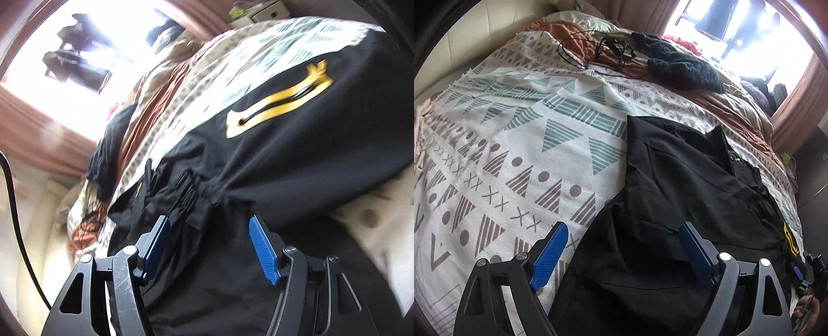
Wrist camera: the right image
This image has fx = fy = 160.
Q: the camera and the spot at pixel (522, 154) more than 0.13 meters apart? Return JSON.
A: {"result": true}
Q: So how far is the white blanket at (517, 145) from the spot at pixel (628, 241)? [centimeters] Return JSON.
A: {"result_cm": 19.0}
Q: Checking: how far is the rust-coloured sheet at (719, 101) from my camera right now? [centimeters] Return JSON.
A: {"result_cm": 56.4}
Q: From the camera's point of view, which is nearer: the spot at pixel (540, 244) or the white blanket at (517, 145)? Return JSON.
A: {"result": "spot at pixel (540, 244)"}
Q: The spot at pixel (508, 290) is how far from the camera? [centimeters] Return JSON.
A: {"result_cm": 8.6}
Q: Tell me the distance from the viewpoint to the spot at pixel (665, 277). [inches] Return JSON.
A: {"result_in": 5.5}
